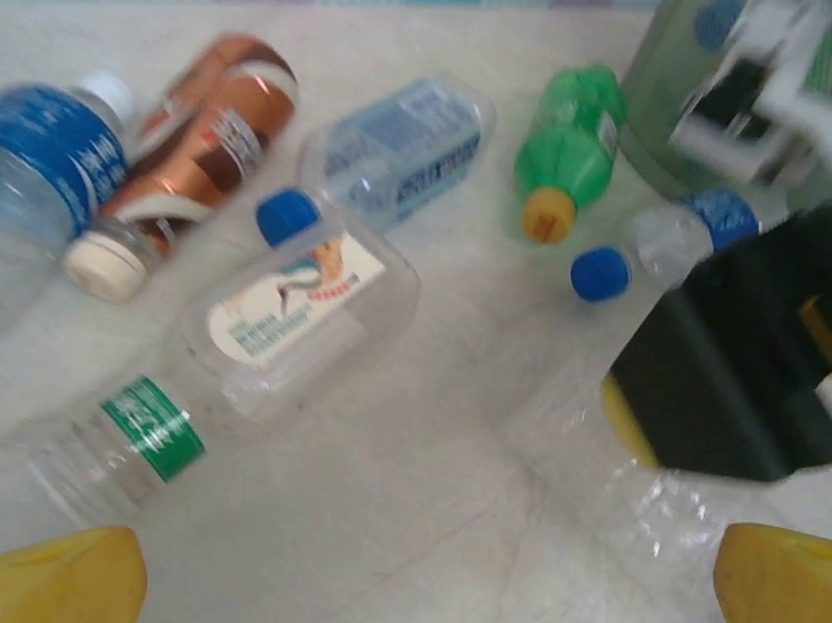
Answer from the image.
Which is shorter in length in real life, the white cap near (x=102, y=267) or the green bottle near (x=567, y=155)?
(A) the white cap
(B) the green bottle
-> A
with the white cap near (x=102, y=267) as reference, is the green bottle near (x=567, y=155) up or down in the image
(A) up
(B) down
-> A
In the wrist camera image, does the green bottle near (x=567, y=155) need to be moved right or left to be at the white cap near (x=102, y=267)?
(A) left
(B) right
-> A
